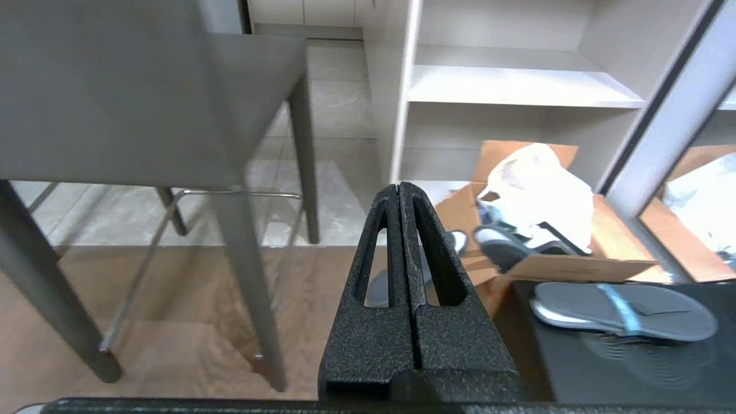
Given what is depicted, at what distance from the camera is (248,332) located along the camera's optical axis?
861 mm

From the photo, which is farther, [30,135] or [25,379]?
[25,379]

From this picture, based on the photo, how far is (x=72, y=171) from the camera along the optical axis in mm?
384

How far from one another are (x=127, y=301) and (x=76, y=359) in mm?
178

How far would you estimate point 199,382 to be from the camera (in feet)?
2.534

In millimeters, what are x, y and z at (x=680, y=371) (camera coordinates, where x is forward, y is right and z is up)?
(584, 484, -254)

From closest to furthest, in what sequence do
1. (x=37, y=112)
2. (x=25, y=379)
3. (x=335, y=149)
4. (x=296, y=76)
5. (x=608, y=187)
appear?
1. (x=37, y=112)
2. (x=296, y=76)
3. (x=25, y=379)
4. (x=608, y=187)
5. (x=335, y=149)

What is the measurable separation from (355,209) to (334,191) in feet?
0.369

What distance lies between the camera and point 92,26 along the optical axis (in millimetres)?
290

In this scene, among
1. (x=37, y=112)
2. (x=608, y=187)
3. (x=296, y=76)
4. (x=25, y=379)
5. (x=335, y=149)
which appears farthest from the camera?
(x=335, y=149)

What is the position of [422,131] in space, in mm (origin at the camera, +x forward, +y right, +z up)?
(1267, 169, 263)

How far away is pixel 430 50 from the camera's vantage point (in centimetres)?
102.0

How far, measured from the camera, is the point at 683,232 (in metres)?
0.885

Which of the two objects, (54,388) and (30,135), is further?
(54,388)

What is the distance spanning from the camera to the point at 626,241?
85.5cm

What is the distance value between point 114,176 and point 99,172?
0.015 metres

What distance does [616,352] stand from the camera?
1.970 feet

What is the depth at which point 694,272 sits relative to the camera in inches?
31.84

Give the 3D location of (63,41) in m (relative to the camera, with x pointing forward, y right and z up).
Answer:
(0.297, -0.250, 0.136)

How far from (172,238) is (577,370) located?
3.374 ft

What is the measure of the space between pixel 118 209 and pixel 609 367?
1.311 meters

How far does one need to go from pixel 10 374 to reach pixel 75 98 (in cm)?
79.1
